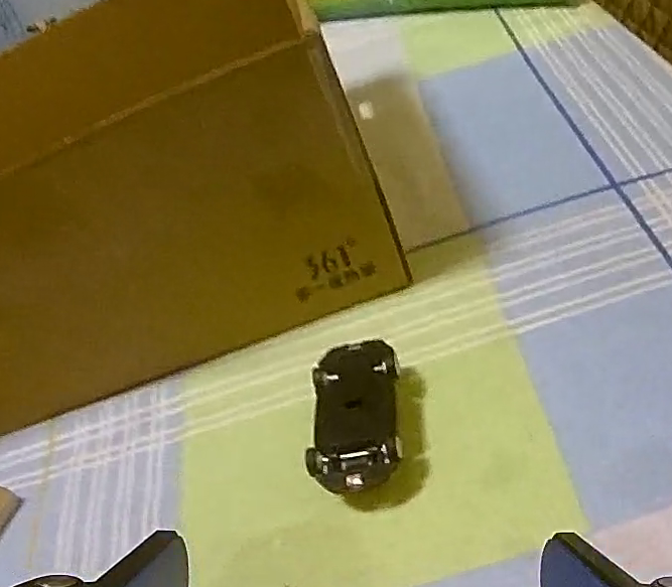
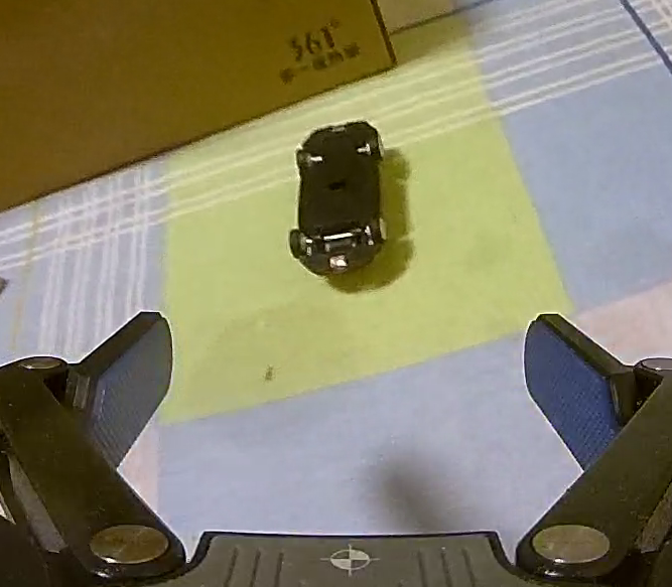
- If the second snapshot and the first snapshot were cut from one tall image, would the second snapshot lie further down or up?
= down
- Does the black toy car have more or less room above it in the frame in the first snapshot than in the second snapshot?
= more
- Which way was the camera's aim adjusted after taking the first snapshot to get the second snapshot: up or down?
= down
